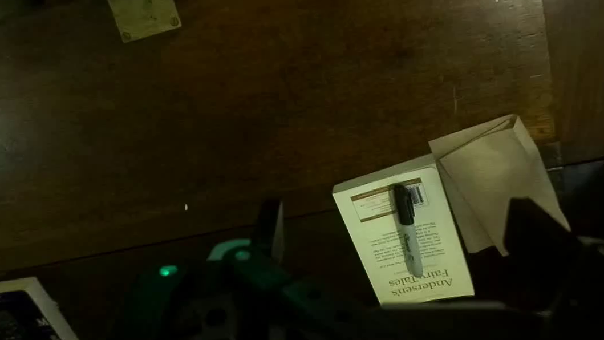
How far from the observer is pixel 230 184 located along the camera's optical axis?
1.807ft

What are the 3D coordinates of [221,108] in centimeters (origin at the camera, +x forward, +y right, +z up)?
(50.6, -9.6, 7.5)

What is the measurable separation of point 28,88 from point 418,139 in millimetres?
490

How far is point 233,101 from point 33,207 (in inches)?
13.92

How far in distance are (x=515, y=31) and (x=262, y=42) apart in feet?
0.874

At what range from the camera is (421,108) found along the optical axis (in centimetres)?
46.9

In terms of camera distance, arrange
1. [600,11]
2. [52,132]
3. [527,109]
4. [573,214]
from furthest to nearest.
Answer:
[52,132]
[573,214]
[527,109]
[600,11]

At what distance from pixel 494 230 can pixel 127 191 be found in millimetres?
484

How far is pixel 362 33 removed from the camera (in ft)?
1.450

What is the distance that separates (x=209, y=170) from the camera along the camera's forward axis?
546 millimetres

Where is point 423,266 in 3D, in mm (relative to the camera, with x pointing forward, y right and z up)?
(523, 153, -122)

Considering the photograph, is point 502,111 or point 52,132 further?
point 52,132

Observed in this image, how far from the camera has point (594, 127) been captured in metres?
0.451

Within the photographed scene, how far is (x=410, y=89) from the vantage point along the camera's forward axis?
0.461 metres

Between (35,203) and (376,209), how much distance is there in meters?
0.484

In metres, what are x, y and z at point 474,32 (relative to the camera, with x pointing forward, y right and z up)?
(0.425, 0.179, 0.142)

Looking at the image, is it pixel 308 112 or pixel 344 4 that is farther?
pixel 308 112

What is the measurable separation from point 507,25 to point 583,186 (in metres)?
0.219

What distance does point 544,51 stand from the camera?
0.423 meters

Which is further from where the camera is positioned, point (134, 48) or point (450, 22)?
point (134, 48)

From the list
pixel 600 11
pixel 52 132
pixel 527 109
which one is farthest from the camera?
pixel 52 132

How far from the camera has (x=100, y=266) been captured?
648 mm

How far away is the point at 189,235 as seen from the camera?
597 mm
